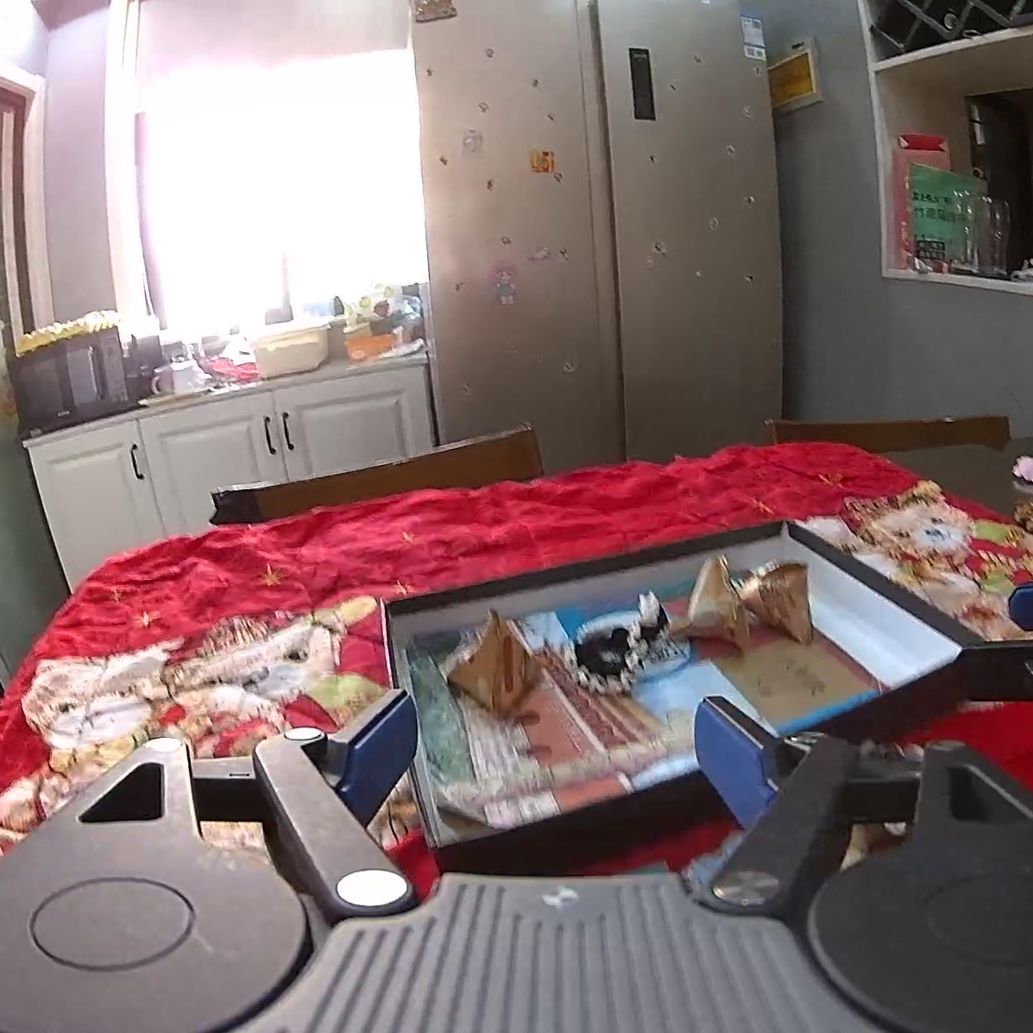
Compared with the brown pyramid-shaped packet at pixel (x=716, y=613), which side edge of the frame is the brown pyramid packet at pixel (x=495, y=668) farther from, left or right?
=> Right.
If a detector's box slid from the brown pyramid packet at pixel (x=495, y=668) onto the brown pyramid-shaped packet at pixel (x=716, y=613) by mistake, did it slide right or left?
=> Right.
